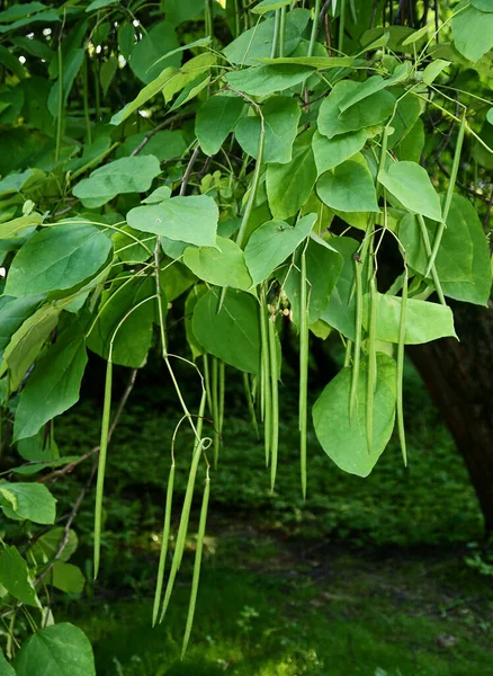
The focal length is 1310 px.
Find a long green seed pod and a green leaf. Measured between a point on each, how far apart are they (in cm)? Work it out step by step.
Long green seed pod: at (303, 372), depth: about 155.6 cm
Green leaf: at (355, 432), depth: about 161.3 cm
Offset across the image: about 10.0 cm
Depth offset = 161.3 - 155.6 = 5.7 cm
Distance = sqrt(offset across the image^2 + depth offset^2) = sqrt(10.0^2 + 5.7^2) = 11.5 cm
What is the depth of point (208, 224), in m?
1.504
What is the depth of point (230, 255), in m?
1.587
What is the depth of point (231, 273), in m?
1.584
